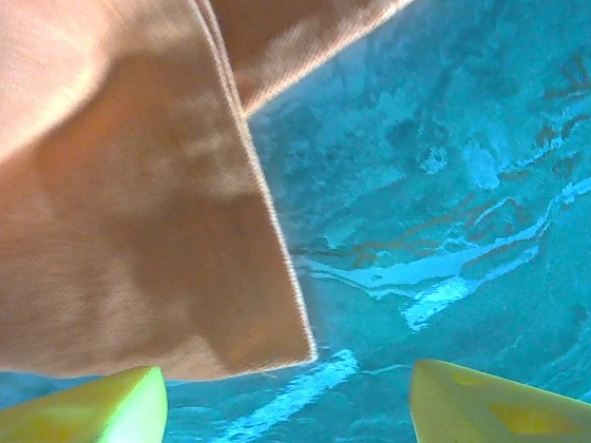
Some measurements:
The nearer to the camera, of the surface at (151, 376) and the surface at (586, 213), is the surface at (151, 376).
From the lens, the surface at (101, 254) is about 14 centimeters away.
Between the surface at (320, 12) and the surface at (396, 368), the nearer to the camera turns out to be the surface at (320, 12).
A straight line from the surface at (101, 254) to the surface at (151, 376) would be 7 centimeters long.
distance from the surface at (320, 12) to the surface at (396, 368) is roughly 12 centimeters
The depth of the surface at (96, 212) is 14 centimeters.
